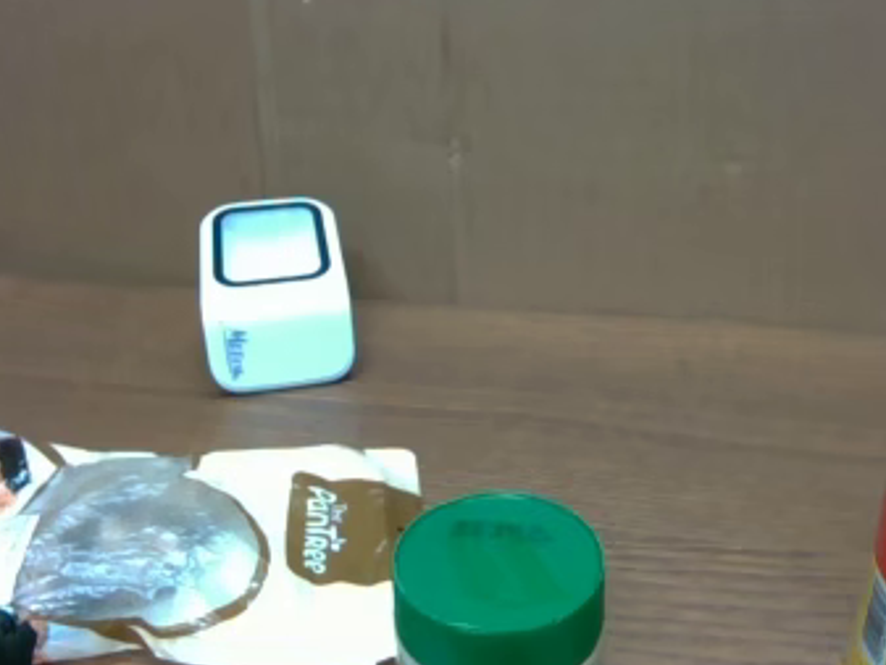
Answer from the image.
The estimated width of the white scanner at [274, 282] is 8.8 cm.
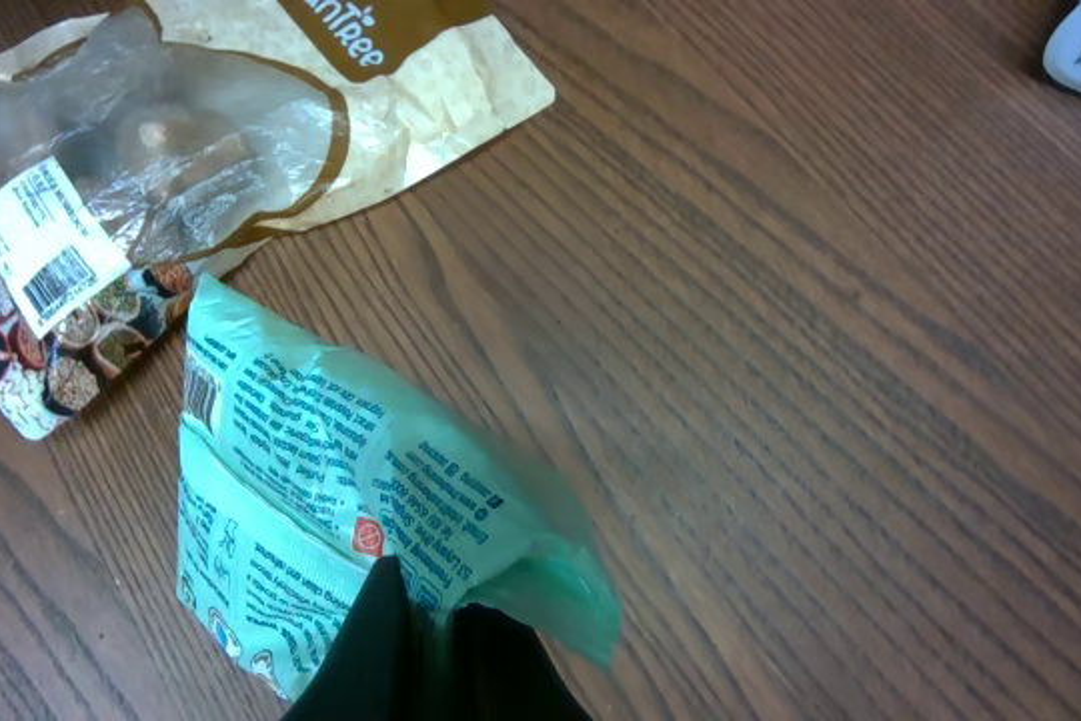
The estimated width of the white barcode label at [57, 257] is 3.6 cm.
